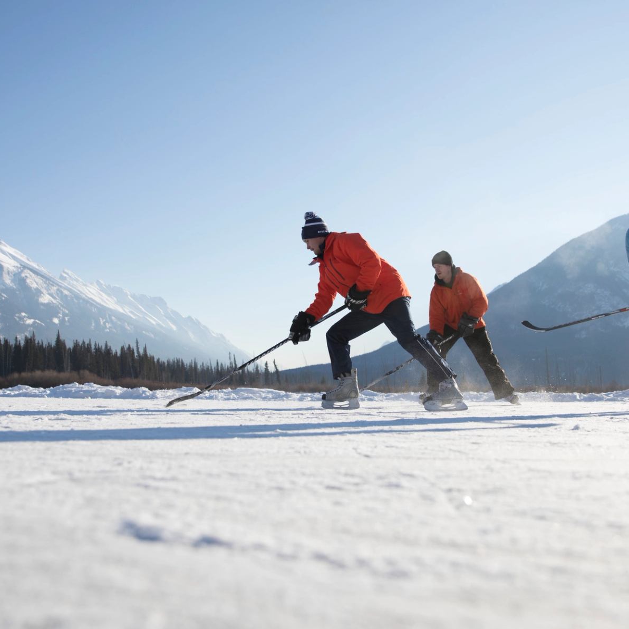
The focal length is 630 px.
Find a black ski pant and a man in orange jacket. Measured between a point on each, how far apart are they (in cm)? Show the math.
Black ski pant: at (396, 328), depth: about 476.4 cm
Man in orange jacket: at (365, 312), depth: about 491.5 cm
Difference across the image: about 25.1 cm
Depth difference = 491.5 - 476.4 = 15.1 cm
Total distance = sqrt(difference across the image^2 + depth difference^2) = sqrt(25.1^2 + 15.1^2) = 29.3 cm
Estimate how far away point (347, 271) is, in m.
4.755
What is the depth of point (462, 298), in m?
5.523
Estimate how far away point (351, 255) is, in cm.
466.9
